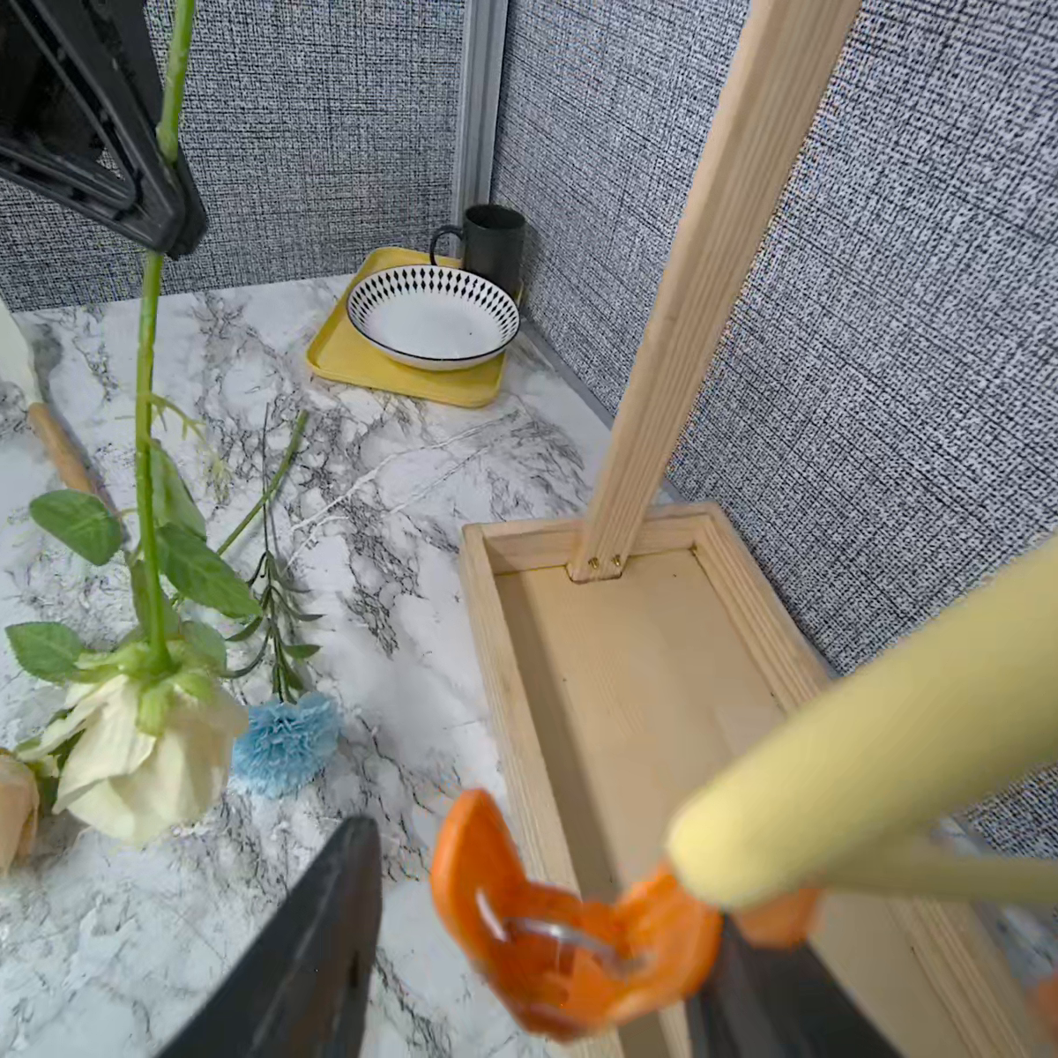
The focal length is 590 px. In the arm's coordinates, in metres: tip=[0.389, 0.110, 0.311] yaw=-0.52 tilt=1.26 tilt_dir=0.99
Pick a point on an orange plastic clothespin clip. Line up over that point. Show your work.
Orange plastic clothespin clip: pixel (568, 944)
Where the gripper would land: (529, 852)
Error right in the image: about 0.005 m
Error up in the image: about -0.012 m
Image right, in the arm's axes = (cos(yaw), sin(yaw)) = (cos(-0.52), sin(-0.52)) = (0.868, -0.497)
Image up, in the arm's axes = (-sin(yaw), cos(yaw)) = (0.497, 0.868)
Move = error right * image right + error up * image up = 0.005 * (0.868, -0.497) + (-0.012) * (0.497, 0.868) = (-0.002, -0.013) m
New position = tip + move = (0.389, 0.110) + (-0.002, -0.013) = (0.387, 0.097) m
Length of the move = sqrt((-0.002)^2 + (-0.013)^2) = 0.013 m
Lined up already (within 0.02 m)? 0.013 < 0.02, so yes
